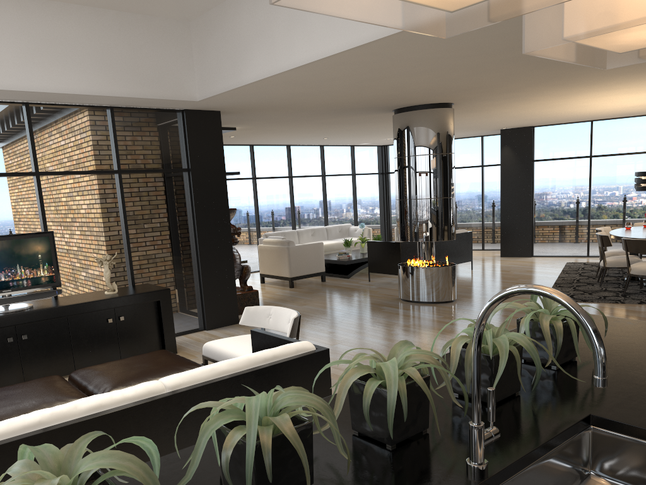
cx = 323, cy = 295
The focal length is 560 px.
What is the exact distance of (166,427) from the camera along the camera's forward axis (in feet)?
8.94

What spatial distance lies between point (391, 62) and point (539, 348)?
3695 mm

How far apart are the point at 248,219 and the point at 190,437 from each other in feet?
31.7

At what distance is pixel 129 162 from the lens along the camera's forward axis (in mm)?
6412

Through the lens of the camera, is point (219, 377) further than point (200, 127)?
No

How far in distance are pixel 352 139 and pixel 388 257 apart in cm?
381

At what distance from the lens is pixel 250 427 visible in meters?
1.03

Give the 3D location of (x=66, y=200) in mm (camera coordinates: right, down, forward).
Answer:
(-2775, -1032, 6027)

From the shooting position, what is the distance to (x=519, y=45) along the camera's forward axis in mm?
4502

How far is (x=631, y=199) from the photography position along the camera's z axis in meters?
11.0

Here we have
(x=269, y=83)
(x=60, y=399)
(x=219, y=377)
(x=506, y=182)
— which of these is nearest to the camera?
(x=219, y=377)

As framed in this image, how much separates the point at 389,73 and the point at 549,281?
5289 millimetres

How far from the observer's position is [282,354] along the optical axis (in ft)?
10.5

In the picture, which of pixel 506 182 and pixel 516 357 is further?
pixel 506 182

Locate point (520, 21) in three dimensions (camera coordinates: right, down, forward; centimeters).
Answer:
(136, -188, 382)

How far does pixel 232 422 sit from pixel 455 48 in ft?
13.7

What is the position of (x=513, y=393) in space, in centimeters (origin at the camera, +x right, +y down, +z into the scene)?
(55, 28, 160)

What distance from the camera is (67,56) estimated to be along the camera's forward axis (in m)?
5.29

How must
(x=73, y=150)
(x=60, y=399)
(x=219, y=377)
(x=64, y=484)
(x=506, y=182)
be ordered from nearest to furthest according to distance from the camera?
(x=64, y=484) < (x=219, y=377) < (x=60, y=399) < (x=73, y=150) < (x=506, y=182)

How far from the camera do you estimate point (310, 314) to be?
779 centimetres

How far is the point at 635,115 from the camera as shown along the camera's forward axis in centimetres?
1068

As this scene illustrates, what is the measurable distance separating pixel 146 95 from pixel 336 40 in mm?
2425

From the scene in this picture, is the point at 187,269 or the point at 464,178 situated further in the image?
the point at 464,178
